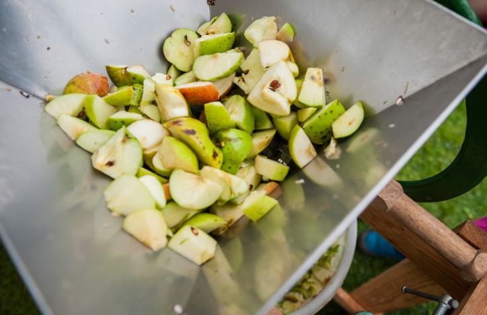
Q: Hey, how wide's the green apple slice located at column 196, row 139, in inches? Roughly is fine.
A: 1
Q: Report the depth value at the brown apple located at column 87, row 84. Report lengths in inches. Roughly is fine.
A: 31
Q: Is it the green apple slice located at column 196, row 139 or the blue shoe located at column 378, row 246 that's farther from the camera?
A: blue shoe
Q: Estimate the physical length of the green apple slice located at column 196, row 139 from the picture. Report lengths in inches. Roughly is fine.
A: 3
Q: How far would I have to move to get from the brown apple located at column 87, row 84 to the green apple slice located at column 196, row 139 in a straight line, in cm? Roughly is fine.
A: 18
